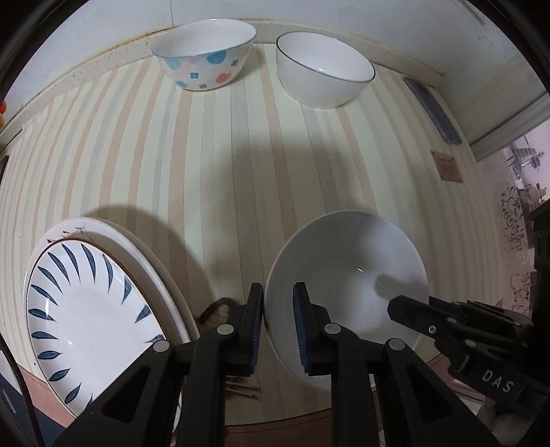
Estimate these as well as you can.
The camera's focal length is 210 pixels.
Could you estimate how much farther the spot at x=350, y=83 is from the camera than the spot at x=309, y=346 in centimetres? Number only.
8.1
Not the pixel distance, the real one: how far is the spot at x=317, y=172 from the spot at x=148, y=270 in centimetres? Number only.
16.1
For the spot at x=257, y=370 and the spot at x=148, y=270, which is farther from the camera?
spot at x=257, y=370
How far is the spot at x=176, y=107 from me, looking through this camera in centimetres? Number only.
18.0
The spot at x=309, y=346 to the spot at x=350, y=83, how far in centimetres? Number only.
20.6
